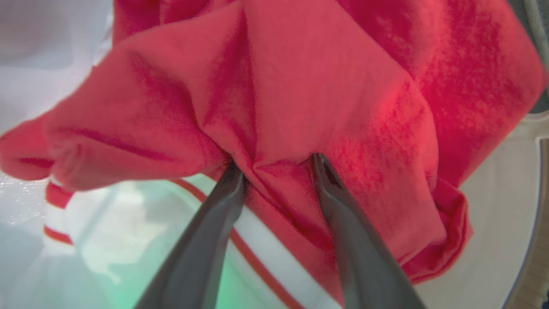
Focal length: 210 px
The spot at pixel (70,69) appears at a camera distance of 9.3 cm.
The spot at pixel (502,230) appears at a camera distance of 10.8 cm.
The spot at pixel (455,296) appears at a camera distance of 10.3 cm.
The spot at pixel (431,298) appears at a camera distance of 10.7 cm.
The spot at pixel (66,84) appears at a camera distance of 9.6 cm.
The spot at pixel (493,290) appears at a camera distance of 9.9 cm.
